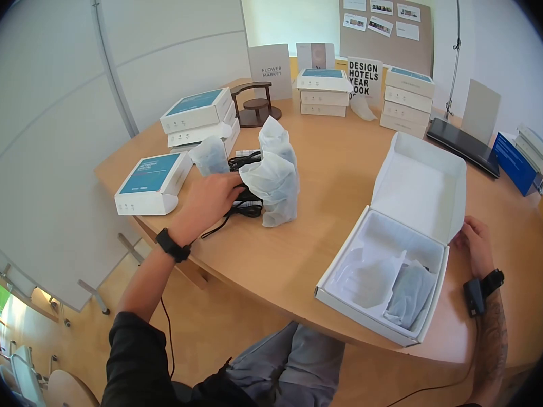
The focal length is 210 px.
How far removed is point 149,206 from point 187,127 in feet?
0.782

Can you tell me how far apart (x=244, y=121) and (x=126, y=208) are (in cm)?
53.1

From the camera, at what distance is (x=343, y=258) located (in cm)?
27.9

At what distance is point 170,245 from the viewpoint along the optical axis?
0.282m

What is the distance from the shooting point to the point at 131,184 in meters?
0.461

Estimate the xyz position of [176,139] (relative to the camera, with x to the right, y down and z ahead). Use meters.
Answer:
(-0.268, -0.179, 0.522)

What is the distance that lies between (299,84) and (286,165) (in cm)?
45.7

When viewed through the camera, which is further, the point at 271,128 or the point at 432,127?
the point at 432,127

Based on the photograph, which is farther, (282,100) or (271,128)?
(282,100)

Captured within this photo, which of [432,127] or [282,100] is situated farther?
[282,100]

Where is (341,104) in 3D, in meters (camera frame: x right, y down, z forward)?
(0.252, -0.346, 0.647)

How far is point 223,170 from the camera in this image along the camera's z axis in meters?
0.420

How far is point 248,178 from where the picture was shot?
0.306 metres

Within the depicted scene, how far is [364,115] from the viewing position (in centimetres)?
65.6

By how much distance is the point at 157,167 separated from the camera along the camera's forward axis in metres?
0.492

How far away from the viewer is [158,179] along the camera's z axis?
45.1 cm

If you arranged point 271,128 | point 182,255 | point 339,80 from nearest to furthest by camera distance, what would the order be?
point 182,255 < point 271,128 < point 339,80

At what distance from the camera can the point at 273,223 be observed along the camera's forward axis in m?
0.379

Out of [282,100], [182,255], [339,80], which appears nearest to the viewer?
[182,255]

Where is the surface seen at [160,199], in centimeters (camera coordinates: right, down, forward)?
(-24.7, -0.9, 41.8)

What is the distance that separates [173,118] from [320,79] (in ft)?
1.572

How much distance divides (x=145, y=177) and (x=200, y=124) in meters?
0.205

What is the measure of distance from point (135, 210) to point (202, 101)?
1.130 feet
